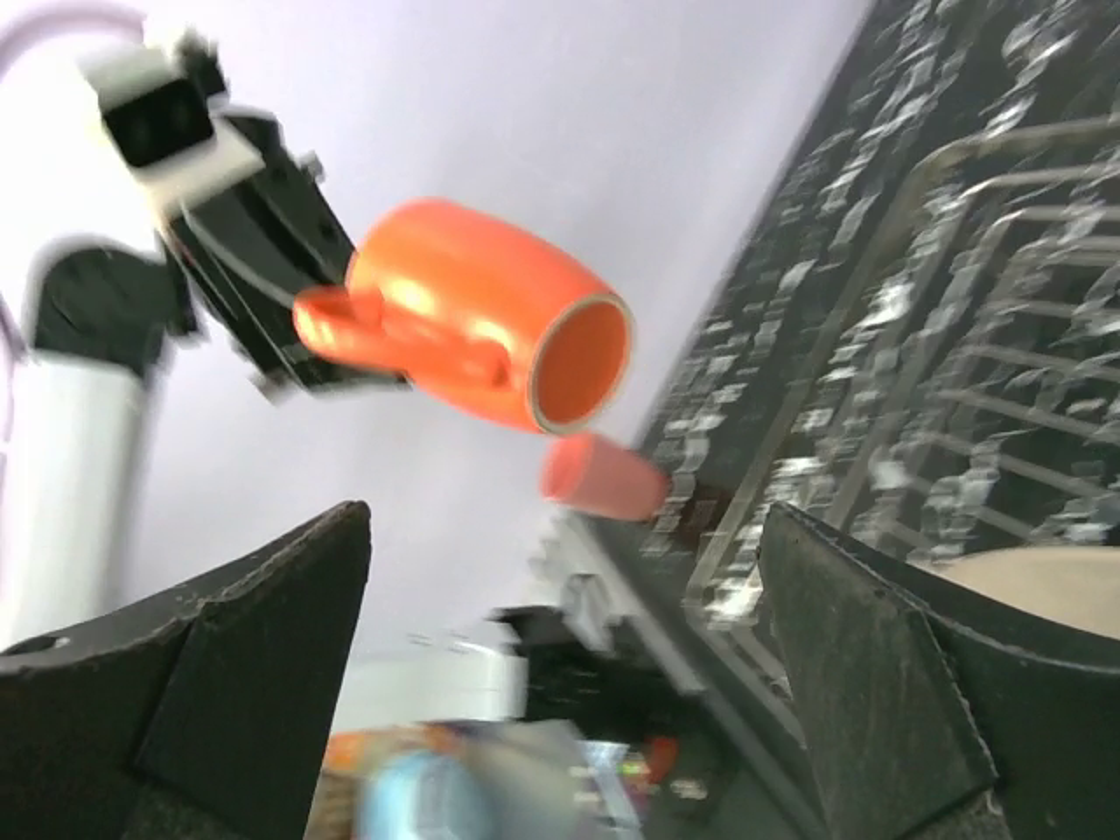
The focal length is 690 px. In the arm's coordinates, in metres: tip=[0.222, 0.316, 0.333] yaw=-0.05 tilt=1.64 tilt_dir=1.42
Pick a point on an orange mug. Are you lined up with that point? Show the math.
Orange mug: pixel (461, 301)
Where the gripper would land if it went straight down: right of the image
Error right in the image ≈ -0.035 m
Error up in the image ≈ 0.115 m
Image right, in the arm's axes = (cos(yaw), sin(yaw)) = (cos(-0.05), sin(-0.05)) = (0.999, -0.050)
Image up, in the arm's axes = (-sin(yaw), cos(yaw)) = (0.050, 0.999)
Move = error right × image right + error up × image up = -0.035 × (0.999, -0.050) + 0.115 × (0.050, 0.999) = (-0.029, 0.117) m
New position = tip + move = (0.222, 0.316) + (-0.029, 0.117) = (0.193, 0.433) m
Length of the move = √((-0.029)² + 0.117²) = 0.121 m
Lined up (within 0.02 m)? 0.121 ≥ 0.02, so no
